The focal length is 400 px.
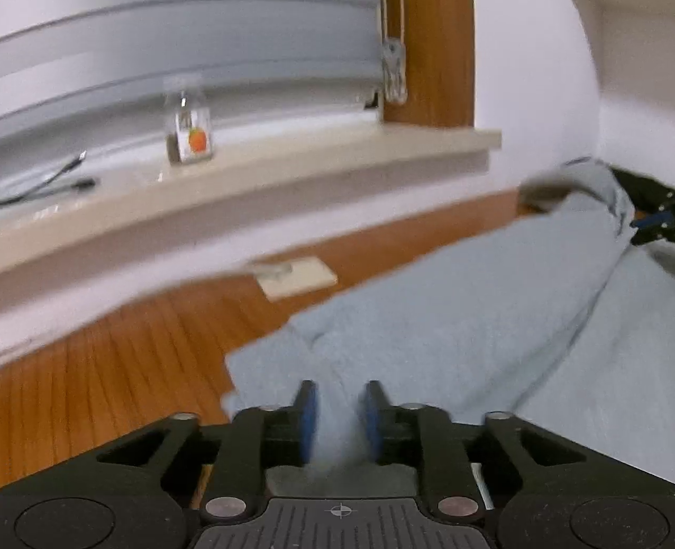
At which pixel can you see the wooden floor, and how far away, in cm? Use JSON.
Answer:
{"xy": [67, 383], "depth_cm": 24.6}

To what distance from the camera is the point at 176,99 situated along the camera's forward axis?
1.108ft

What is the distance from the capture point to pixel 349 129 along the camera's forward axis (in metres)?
0.493

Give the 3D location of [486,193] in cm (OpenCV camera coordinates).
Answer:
(24.6, -13.6, 61.7)

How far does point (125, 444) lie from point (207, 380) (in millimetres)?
183

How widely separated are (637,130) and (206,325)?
105.6 cm

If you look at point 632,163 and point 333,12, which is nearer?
point 333,12

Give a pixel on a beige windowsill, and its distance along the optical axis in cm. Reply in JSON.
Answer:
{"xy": [279, 180], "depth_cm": 35.8}

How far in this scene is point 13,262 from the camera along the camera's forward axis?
23.6 centimetres

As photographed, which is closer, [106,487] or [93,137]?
[106,487]

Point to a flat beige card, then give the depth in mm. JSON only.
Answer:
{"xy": [298, 277], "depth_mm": 379}

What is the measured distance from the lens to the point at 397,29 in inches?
18.27

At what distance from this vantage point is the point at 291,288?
0.360 m

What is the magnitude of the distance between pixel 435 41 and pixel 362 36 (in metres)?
0.098

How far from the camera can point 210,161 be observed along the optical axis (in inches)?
14.05

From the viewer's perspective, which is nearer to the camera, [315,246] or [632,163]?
[315,246]

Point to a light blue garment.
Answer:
(465,314)

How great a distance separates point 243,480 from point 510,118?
687mm

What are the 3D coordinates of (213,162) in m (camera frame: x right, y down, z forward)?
(-0.114, -0.104, 0.345)

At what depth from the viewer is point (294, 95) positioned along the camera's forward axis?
0.468 metres

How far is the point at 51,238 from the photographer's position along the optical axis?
0.251 metres

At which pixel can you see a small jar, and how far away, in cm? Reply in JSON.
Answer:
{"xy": [189, 136], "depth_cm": 34.7}
